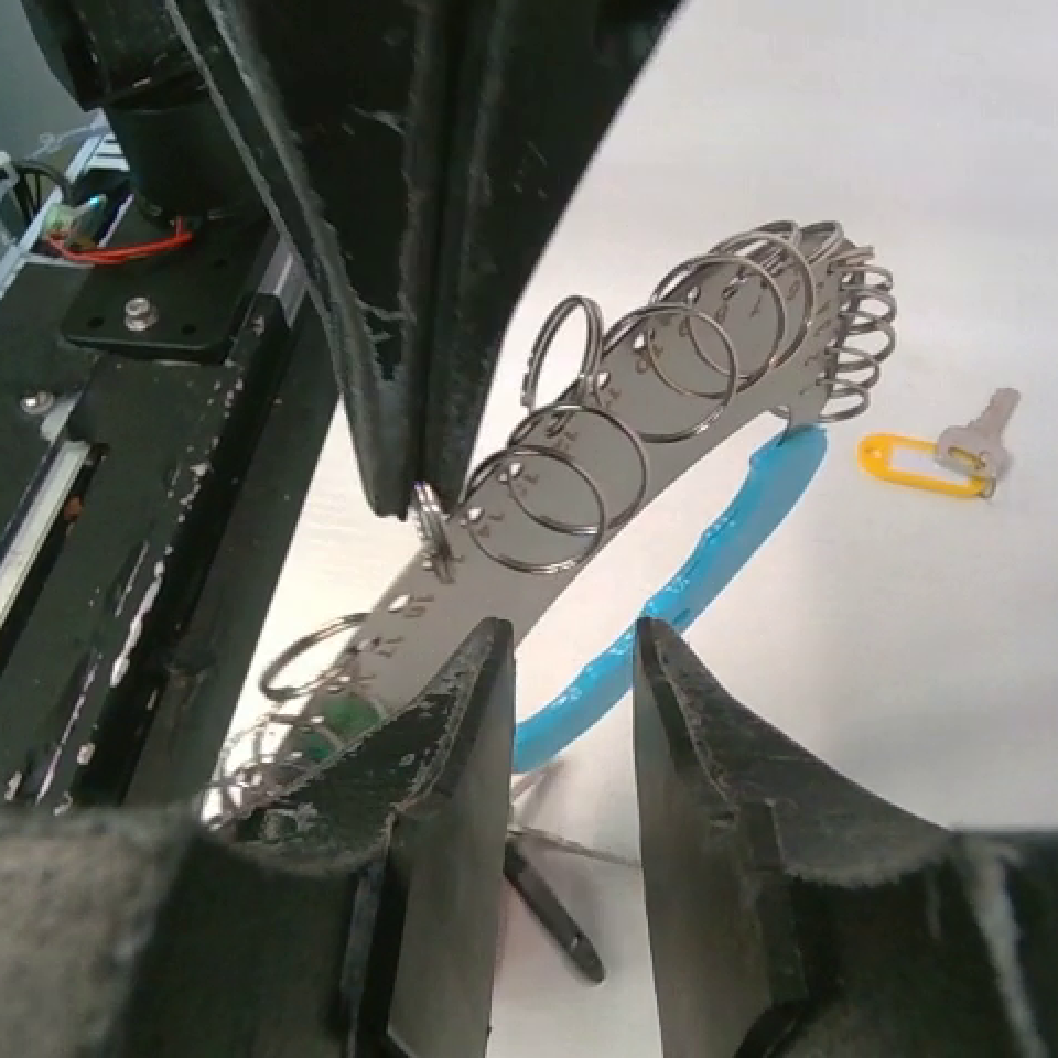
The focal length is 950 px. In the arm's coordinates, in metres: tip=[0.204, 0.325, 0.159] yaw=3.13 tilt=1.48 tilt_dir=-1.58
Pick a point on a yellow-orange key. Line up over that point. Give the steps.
Yellow-orange key: pixel (876, 446)
Where the gripper would land: (589, 883)
Error right in the image ≈ 0.112 m
Error up in the image ≈ 0.161 m
Image right, in the arm's axes = (cos(yaw), sin(yaw)) = (cos(3.13), sin(3.13)) = (-1.000, 0.012)
Image up, in the arm's axes = (-sin(yaw), cos(yaw)) = (-0.012, -1.000)
Move = error right · image right + error up · image up = 0.112 · (-1.000, 0.012) + 0.161 · (-0.012, -1.000) = (-0.114, -0.160) m
New position = tip + move = (0.204, 0.325) + (-0.114, -0.160) = (0.090, 0.165) m
Distance to move = √((-0.114)² + (-0.160)²) = 0.196 m
Lined up before moving (within 0.02 m)? 0.196 ≥ 0.02, so no
